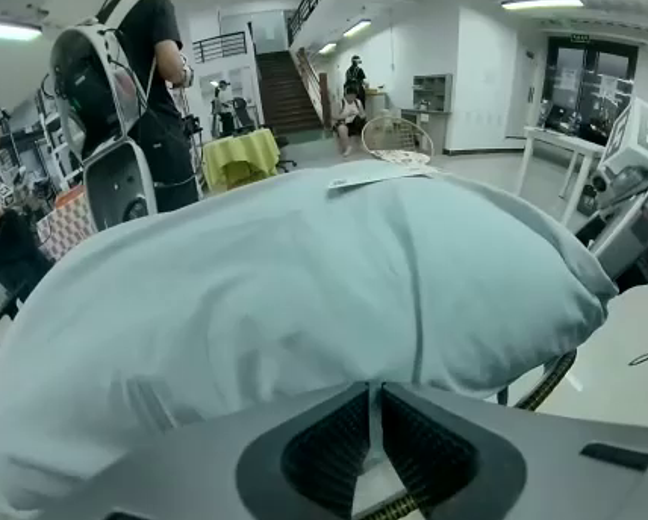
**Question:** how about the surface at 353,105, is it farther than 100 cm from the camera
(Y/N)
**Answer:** Y

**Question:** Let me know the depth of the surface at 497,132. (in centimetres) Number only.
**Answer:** 314.7

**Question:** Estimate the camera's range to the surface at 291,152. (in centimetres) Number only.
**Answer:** 364.2

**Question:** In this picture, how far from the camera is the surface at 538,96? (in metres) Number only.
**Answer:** 2.813

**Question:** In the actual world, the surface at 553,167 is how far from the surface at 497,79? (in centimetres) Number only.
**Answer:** 185.9

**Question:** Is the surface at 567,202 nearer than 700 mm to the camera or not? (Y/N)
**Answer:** N

